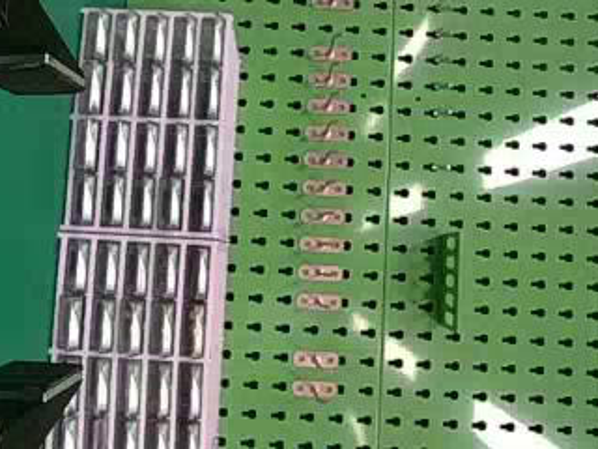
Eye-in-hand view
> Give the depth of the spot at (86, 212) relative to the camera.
54.0 cm
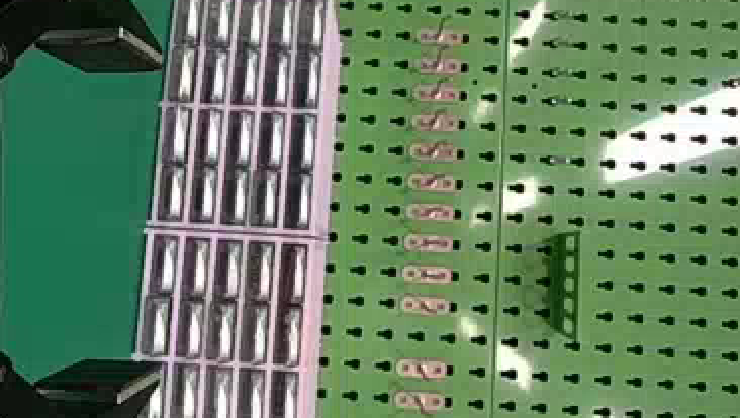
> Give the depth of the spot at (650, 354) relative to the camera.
68.1 cm
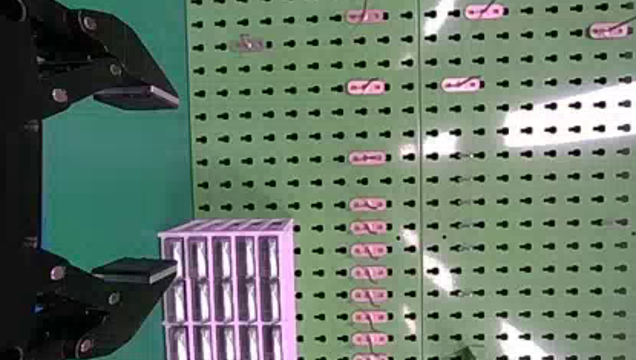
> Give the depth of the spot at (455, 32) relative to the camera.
68.4 cm
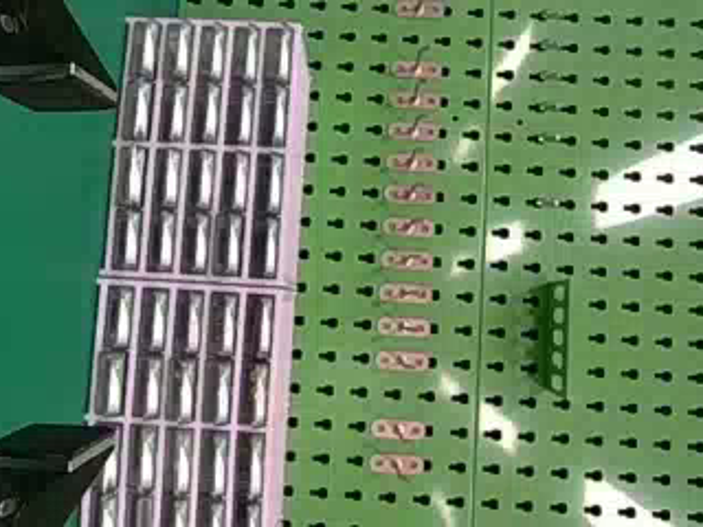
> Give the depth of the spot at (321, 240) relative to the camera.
71.4 cm
